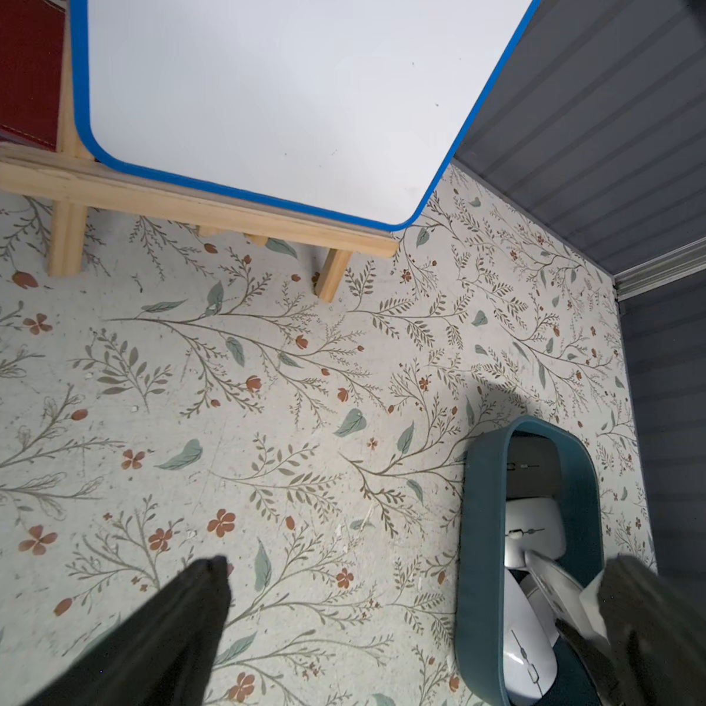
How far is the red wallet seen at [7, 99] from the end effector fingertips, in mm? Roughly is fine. 340 mm from the fingertips.
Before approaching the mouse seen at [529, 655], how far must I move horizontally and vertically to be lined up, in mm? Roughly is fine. Correction is 105 mm right and 290 mm down.
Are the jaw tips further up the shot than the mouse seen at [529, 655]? Yes.
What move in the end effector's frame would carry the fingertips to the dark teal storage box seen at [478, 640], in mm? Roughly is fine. Shift 56 mm right, 254 mm down and 126 mm forward.
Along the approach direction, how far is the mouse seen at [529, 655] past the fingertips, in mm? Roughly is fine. 134 mm in the pointing direction.
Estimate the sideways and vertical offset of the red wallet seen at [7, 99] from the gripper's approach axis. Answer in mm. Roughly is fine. The alignment correction needed for the red wallet seen at [7, 99] in the end effector's frame is 241 mm left and 108 mm up.
